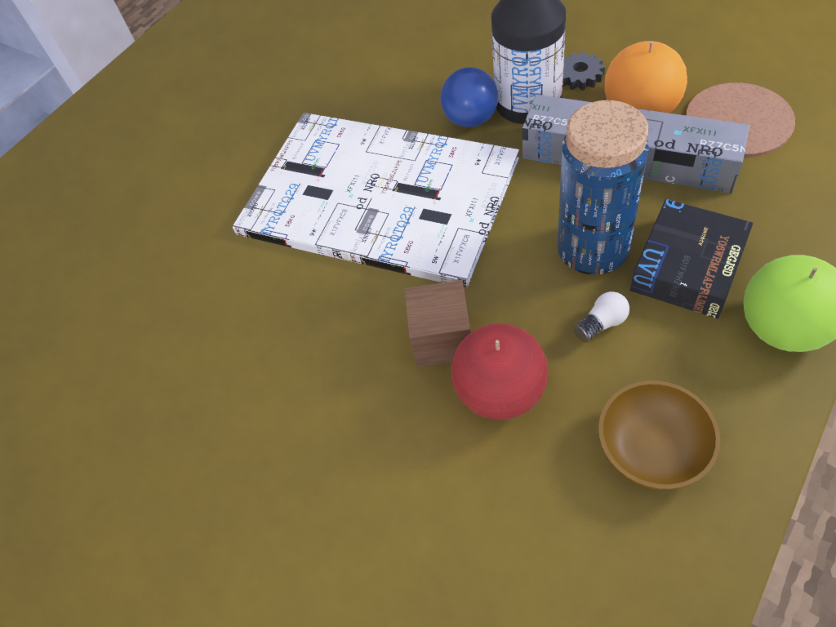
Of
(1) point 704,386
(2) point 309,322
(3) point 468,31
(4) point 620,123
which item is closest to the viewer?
(4) point 620,123

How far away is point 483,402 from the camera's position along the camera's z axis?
0.523 m

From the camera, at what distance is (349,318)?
63.3cm

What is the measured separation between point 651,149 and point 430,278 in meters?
0.223

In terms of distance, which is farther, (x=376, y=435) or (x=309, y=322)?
(x=309, y=322)

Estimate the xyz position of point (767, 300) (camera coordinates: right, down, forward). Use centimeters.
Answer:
(25.1, -0.9, 53.0)

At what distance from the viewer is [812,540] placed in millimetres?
1374

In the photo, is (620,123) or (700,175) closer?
(620,123)

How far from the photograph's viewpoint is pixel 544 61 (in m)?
0.674

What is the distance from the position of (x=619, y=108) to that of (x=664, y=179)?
0.528 ft

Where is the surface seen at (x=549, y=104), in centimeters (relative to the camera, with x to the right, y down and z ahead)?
(12.3, -19.4, 68.7)

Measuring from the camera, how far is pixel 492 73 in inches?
30.77

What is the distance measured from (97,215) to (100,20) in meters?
1.497

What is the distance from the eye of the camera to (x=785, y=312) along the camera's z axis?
0.521 meters

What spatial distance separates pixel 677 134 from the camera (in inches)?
25.46

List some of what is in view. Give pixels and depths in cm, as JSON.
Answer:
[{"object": "book", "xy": [381, 197], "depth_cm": 68.9}, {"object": "coaster", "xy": [749, 109], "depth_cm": 70.1}]

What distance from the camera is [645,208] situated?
0.658 metres

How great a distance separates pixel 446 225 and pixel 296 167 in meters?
0.171
